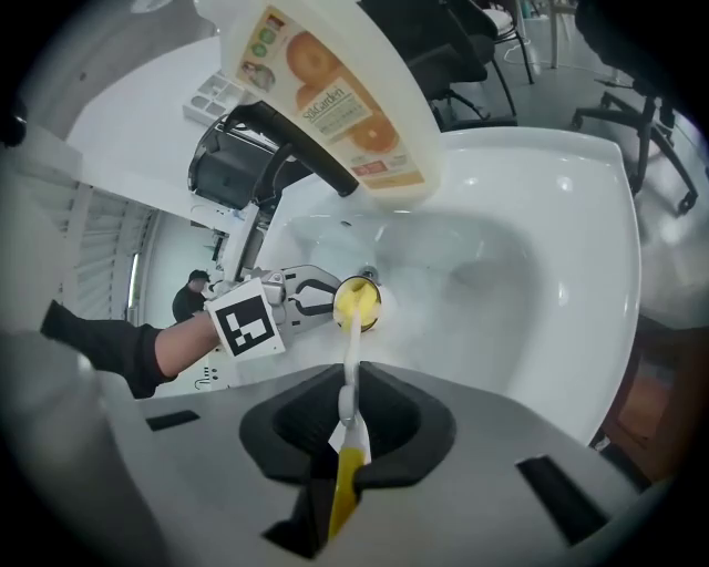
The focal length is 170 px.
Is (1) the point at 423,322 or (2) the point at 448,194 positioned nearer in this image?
(2) the point at 448,194

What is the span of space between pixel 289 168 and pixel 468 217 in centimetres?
168.3

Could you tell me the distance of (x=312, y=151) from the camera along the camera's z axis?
19.1 centimetres

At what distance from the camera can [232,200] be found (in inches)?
53.68

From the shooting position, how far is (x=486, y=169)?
4.94 inches

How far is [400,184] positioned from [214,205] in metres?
1.961

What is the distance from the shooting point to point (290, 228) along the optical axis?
439 mm

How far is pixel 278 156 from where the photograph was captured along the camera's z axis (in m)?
0.174

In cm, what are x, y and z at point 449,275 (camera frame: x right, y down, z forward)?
(14.4, -0.9, 22.5)

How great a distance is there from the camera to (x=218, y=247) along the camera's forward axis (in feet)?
7.102

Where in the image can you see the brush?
(346, 465)

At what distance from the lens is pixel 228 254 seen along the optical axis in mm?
1044

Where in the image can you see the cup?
[360, 305]

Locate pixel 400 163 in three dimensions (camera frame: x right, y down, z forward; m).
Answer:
(0.044, -0.107, 0.130)

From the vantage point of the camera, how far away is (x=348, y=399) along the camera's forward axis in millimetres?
92

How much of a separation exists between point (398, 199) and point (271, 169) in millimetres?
163

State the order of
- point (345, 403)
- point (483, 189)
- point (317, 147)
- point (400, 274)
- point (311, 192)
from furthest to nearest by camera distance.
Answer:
1. point (311, 192)
2. point (400, 274)
3. point (317, 147)
4. point (483, 189)
5. point (345, 403)

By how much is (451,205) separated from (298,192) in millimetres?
393

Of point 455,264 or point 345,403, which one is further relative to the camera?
point 455,264
